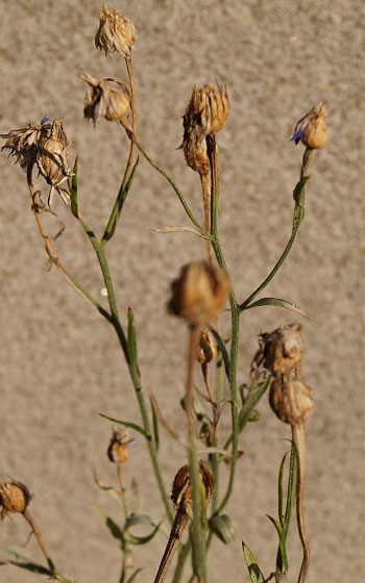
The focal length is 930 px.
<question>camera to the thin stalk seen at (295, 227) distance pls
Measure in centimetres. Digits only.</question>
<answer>23.1</answer>
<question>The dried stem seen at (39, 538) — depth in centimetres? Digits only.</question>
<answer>26.4</answer>
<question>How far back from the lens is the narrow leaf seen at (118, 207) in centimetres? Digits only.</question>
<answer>24.3</answer>
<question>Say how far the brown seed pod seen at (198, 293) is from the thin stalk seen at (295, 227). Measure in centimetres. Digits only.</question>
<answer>6.7</answer>
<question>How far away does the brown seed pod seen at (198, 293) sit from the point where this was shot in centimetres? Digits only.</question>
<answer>17.1</answer>
